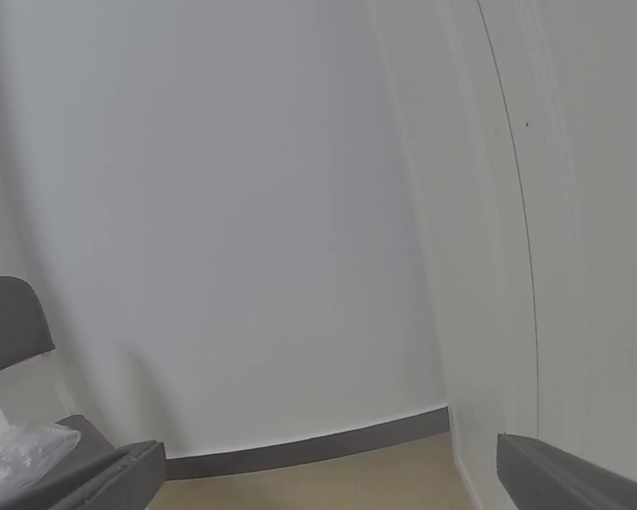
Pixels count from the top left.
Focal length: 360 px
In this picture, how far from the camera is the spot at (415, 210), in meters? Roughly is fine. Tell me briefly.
The spot at (415, 210) has a depth from the camera of 0.63 meters.
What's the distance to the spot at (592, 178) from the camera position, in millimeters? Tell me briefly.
Relative to the camera, the spot at (592, 178) sits at a depth of 168 millimeters.
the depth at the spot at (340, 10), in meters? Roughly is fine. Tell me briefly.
The spot at (340, 10) appears at a camera distance of 0.75 meters.
